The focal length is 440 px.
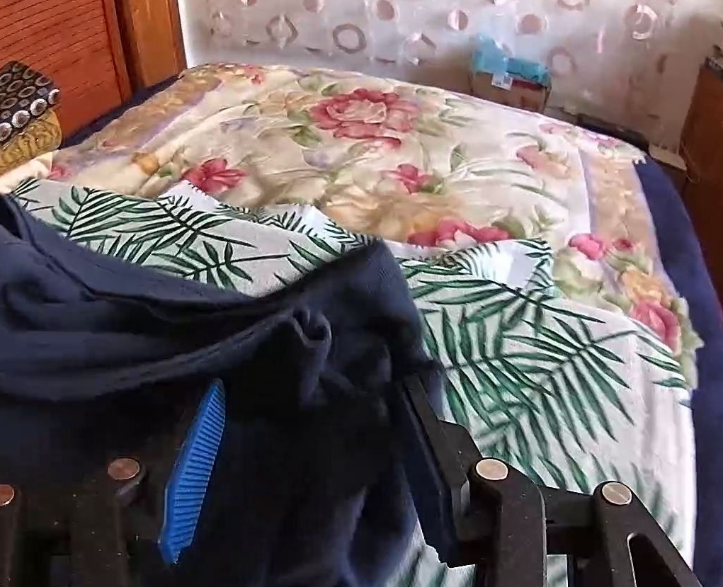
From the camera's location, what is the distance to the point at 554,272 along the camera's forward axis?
2.055 feet

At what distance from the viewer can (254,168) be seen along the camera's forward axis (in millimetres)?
777

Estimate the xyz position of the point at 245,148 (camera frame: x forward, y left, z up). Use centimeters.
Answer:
(82.8, 22.7, 29.0)

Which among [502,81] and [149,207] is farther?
[502,81]

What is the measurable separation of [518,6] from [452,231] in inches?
50.62

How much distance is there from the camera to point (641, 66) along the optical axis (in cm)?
130.0

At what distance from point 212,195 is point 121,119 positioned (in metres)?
0.42

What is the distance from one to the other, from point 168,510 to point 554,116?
1753 millimetres

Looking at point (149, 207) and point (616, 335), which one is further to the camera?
point (149, 207)

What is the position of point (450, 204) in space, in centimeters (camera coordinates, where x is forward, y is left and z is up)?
(73.0, -15.1, 14.8)

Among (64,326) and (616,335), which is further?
(616,335)

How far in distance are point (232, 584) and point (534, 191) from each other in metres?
0.82

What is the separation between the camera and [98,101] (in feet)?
3.21

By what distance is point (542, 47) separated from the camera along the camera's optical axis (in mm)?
1420

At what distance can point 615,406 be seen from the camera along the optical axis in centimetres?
17.0

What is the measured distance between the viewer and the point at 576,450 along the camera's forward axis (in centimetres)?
15.7

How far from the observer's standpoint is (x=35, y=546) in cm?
5.4

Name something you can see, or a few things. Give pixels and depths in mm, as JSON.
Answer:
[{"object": "navy blue garment", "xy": [112, 331], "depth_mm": 138}, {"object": "palm-leaf cloth", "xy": [516, 352], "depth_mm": 192}]
